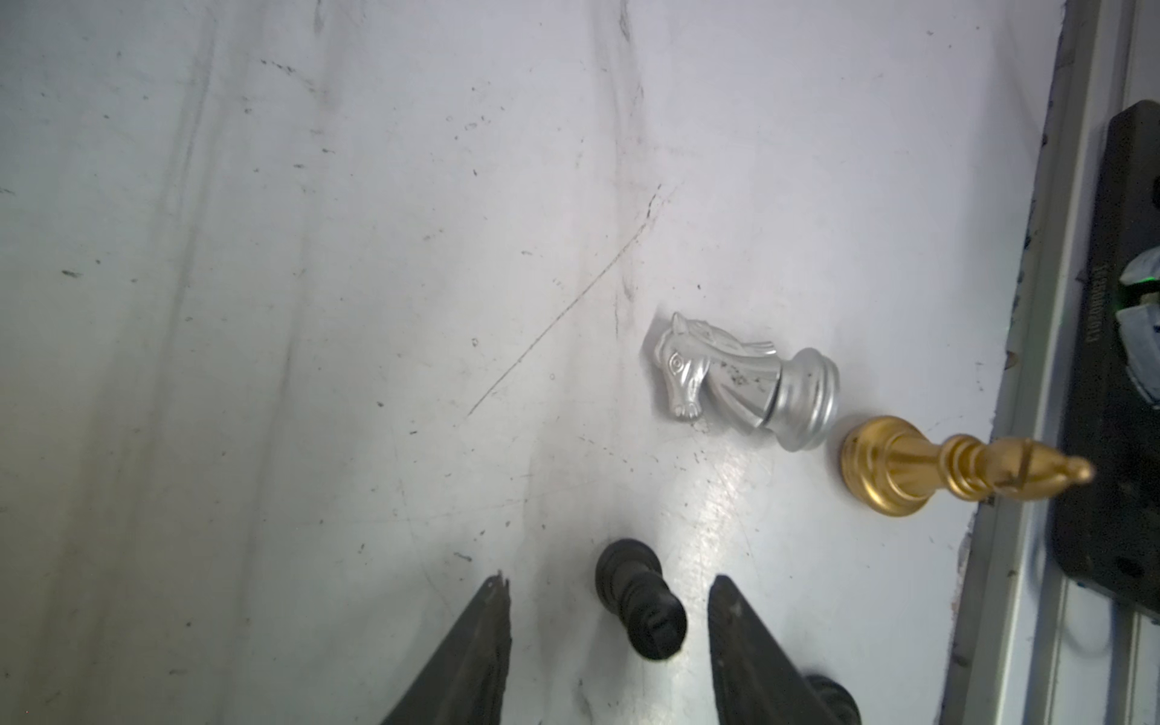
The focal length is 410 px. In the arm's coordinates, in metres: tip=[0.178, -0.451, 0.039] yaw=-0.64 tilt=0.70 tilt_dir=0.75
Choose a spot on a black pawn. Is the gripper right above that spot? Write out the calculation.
Black pawn: pixel (640, 600)
Where the gripper would land: (584, 569)
Gap right in the picture ≈ 0.009 m
Gap up in the picture ≈ -0.001 m
Picture right, in the arm's axes = (cos(yaw), sin(yaw)) = (cos(-0.64), sin(-0.64)) = (0.802, -0.597)
Picture up, in the arm's axes = (-sin(yaw), cos(yaw)) = (0.597, 0.802)
Move = gap right × picture right + gap up × picture up = 0.009 × (0.802, -0.597) + (-0.001) × (0.597, 0.802) = (0.007, -0.006) m
New position = tip + move = (0.178, -0.451) + (0.007, -0.006) = (0.185, -0.457) m
Distance to move = √(0.007² + (-0.006)²) = 0.009 m
Lined up (within 0.02 m)? 0.009 < 0.02, so yes
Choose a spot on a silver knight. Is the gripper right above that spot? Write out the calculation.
Silver knight: pixel (748, 393)
Where the gripper would land: (584, 569)
Gap right in the picture ≈ 0.043 m
Gap up in the picture ≈ 0.044 m
Picture right, in the arm's axes = (cos(yaw), sin(yaw)) = (cos(-0.64), sin(-0.64)) = (0.802, -0.597)
Picture up, in the arm's axes = (-sin(yaw), cos(yaw)) = (0.597, 0.802)
Move = gap right × picture right + gap up × picture up = 0.043 × (0.802, -0.597) + 0.044 × (0.597, 0.802) = (0.061, 0.010) m
New position = tip + move = (0.178, -0.451) + (0.061, 0.010) = (0.239, -0.441) m
Distance to move = √(0.061² + 0.010²) = 0.062 m
Lined up (within 0.02 m)? 0.062 ≥ 0.02, so no
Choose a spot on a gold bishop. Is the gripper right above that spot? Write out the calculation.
Gold bishop: pixel (941, 472)
Where the gripper would land: (584, 569)
Gap right in the picture ≈ 0.089 m
Gap up in the picture ≈ 0.025 m
Picture right, in the arm's axes = (cos(yaw), sin(yaw)) = (cos(-0.64), sin(-0.64)) = (0.802, -0.597)
Picture up, in the arm's axes = (-sin(yaw), cos(yaw)) = (0.597, 0.802)
Move = gap right × picture right + gap up × picture up = 0.089 × (0.802, -0.597) + 0.025 × (0.597, 0.802) = (0.086, -0.033) m
New position = tip + move = (0.178, -0.451) + (0.086, -0.033) = (0.264, -0.484) m
Distance to move = √(0.086² + (-0.033)²) = 0.092 m
Lined up (within 0.02 m)? 0.092 ≥ 0.02, so no
